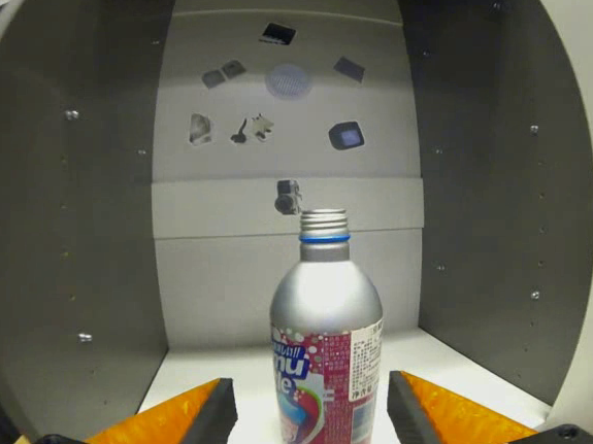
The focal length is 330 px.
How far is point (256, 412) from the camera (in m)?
0.262
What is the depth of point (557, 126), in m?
0.196
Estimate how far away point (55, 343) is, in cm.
14.4
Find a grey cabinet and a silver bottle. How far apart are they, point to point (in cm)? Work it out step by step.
Grey cabinet: at (60, 217), depth ≈ 16.8 cm
Silver bottle: at (326, 351), depth ≈ 15.2 cm
Offset across the image ≈ 18.3 cm
Depth offset = 16.8 - 15.2 = 1.6 cm
Distance = √(offset across the image² + depth offset²) = √(18.3² + 1.6²) = 18.4 cm
